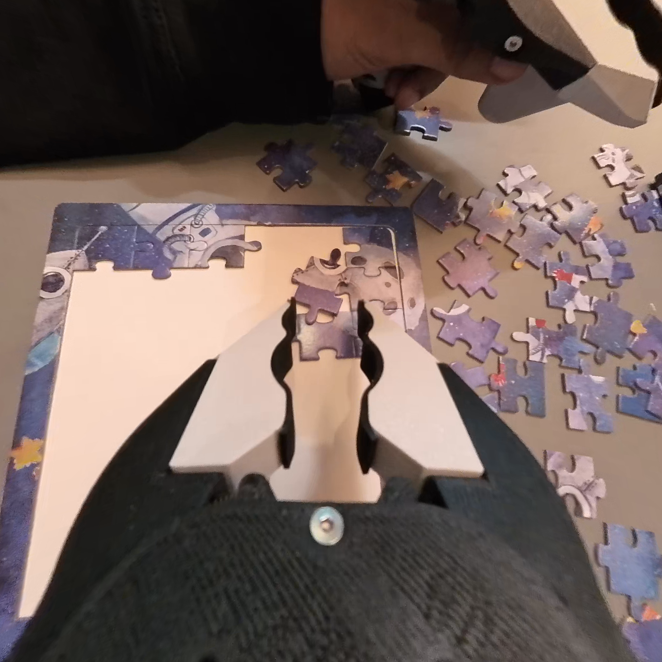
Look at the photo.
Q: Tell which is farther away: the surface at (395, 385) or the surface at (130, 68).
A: the surface at (130, 68)
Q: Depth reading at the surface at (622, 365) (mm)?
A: 178 millimetres
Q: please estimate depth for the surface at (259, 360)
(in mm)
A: 93 millimetres
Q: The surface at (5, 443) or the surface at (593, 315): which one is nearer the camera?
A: the surface at (5, 443)
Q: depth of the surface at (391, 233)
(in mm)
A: 182 millimetres
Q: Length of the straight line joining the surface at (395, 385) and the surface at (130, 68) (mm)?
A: 204 millimetres
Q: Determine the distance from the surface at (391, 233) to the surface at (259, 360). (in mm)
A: 130 millimetres
